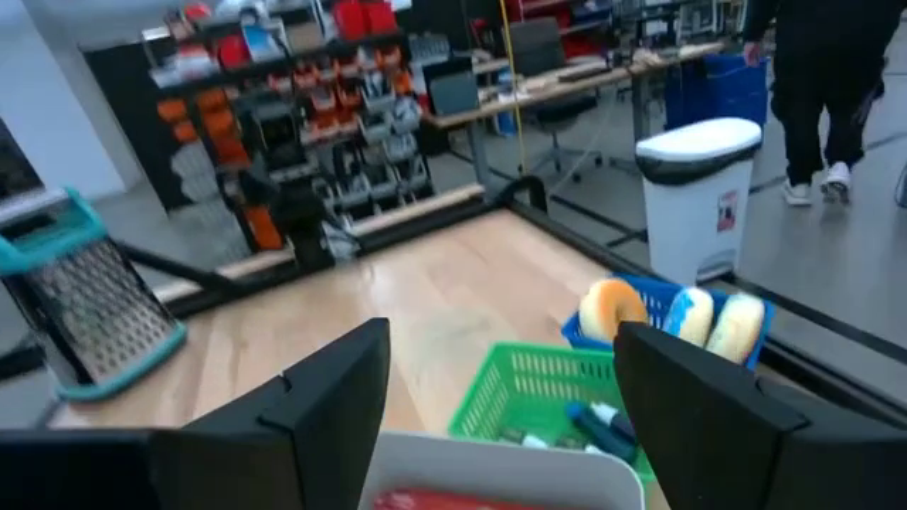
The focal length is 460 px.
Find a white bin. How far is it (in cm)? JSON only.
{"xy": [695, 160], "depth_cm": 160.0}
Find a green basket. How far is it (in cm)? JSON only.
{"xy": [533, 377], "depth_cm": 41.8}
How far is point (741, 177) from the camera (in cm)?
171.2
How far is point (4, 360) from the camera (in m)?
0.718
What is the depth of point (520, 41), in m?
3.178
